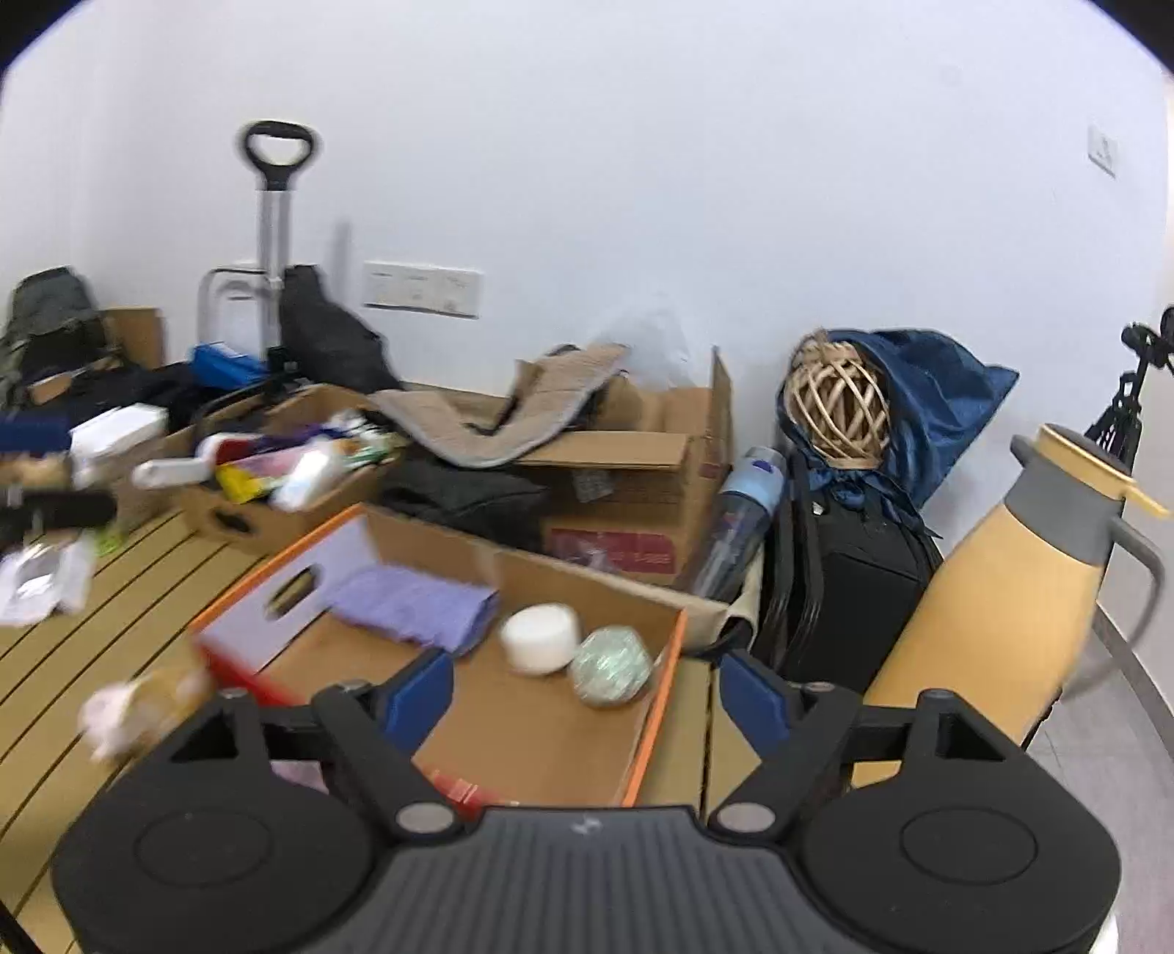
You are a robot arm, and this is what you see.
Stitching this image onto the left end of a panorama, would the tall yellow thermos sit nearer the stitch line than the far edge? -> Yes
In a mirror-image copy of this photo, is the white foam puck to the left or right of the tall yellow thermos? -> Right
